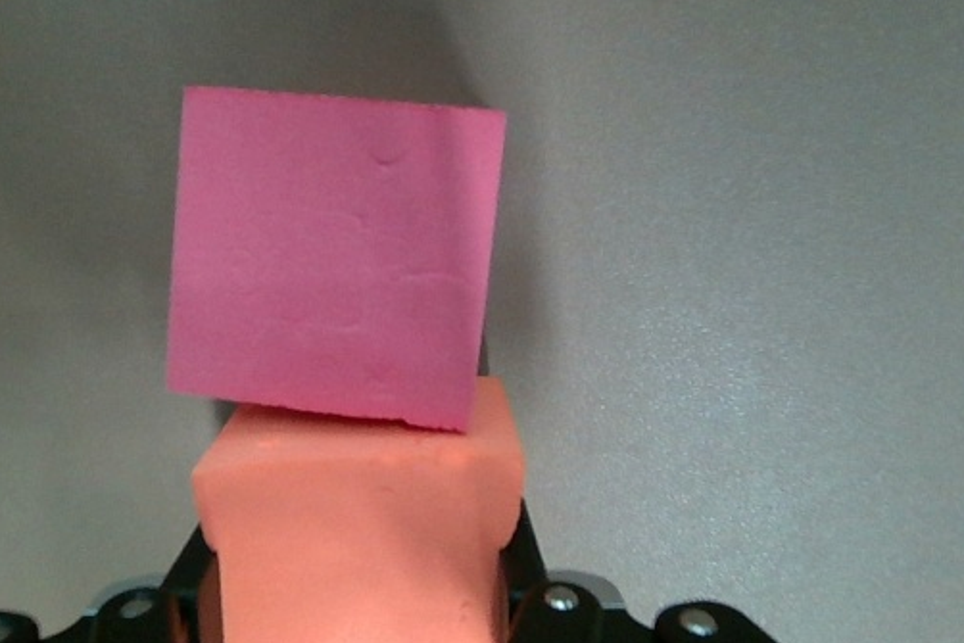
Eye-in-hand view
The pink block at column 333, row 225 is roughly 5.8 centimetres across.
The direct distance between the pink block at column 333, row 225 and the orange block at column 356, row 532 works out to 5.6 centimetres.
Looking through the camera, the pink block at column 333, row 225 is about 13.3 centimetres away.
